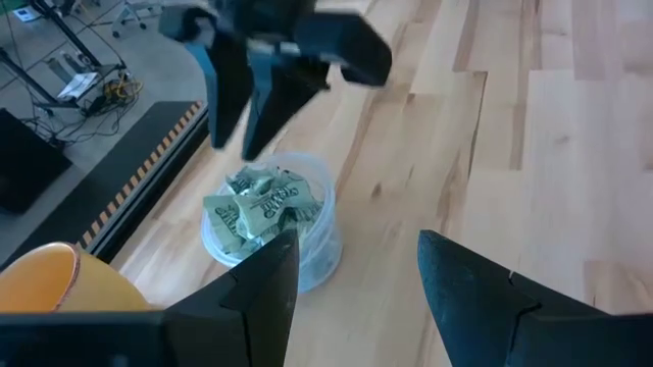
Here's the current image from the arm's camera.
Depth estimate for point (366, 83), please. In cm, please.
21.3 centimeters
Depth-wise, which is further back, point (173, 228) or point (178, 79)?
point (178, 79)
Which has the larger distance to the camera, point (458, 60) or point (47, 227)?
point (47, 227)
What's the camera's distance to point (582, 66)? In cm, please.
36.1 centimeters
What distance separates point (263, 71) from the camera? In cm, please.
20.8 centimeters
